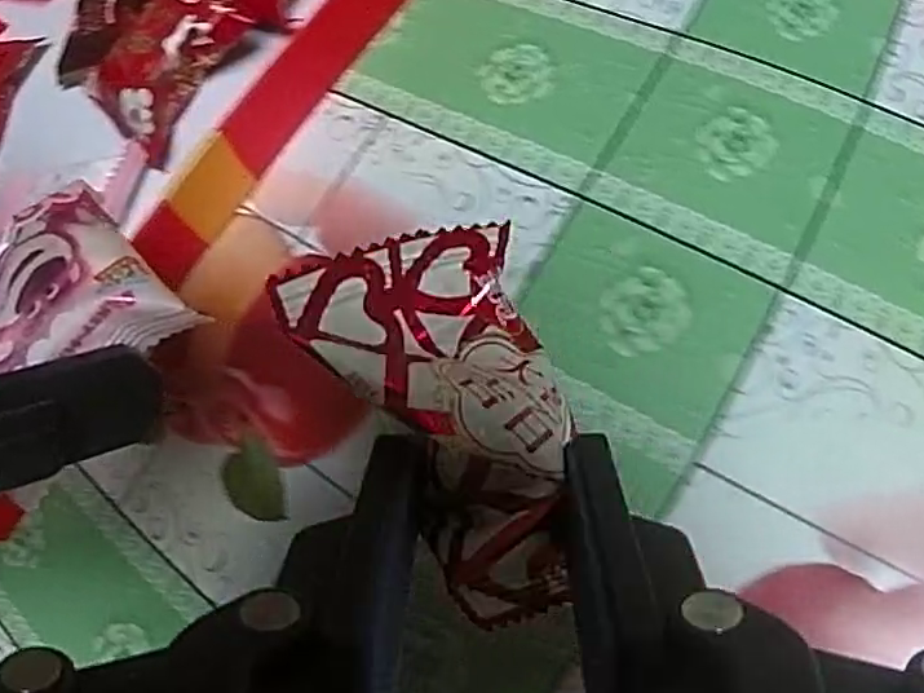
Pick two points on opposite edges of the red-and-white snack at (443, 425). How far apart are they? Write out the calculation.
Physical size ≈ 6.5 cm
Opposite edges: (382, 242), (510, 622)
Size in pixels = √((510 - 382)² + (622 - 242)²) = 401 px
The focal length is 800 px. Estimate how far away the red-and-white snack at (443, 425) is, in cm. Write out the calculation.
Depth = focal length · physical size / size in pixels = 800 · 6.5 / 401 = 13.0 cm
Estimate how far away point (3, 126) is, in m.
0.271
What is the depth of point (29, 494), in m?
0.209
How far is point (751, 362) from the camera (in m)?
0.174
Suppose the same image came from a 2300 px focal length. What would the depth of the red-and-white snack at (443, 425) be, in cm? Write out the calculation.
Depth = focal length · physical size / size in pixels = 2300 · 6.5 / 401 = 37.3 cm
